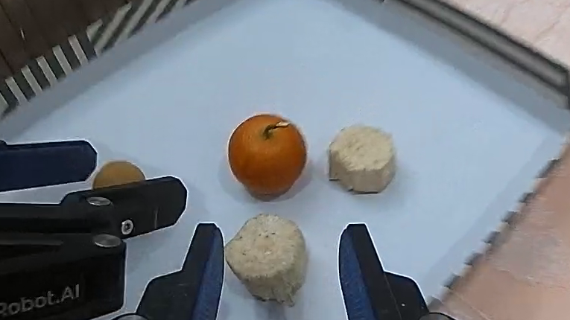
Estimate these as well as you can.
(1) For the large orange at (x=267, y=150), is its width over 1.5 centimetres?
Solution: Yes.
